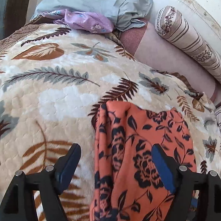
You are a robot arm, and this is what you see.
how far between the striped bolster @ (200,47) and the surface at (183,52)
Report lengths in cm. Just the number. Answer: 11.9
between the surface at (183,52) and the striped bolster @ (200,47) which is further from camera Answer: surface at (183,52)
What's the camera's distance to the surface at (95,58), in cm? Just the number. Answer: 35.7
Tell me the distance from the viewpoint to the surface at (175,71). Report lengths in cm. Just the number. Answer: 52.4
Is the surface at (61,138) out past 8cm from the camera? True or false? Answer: true
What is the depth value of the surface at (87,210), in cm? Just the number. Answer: 12.1
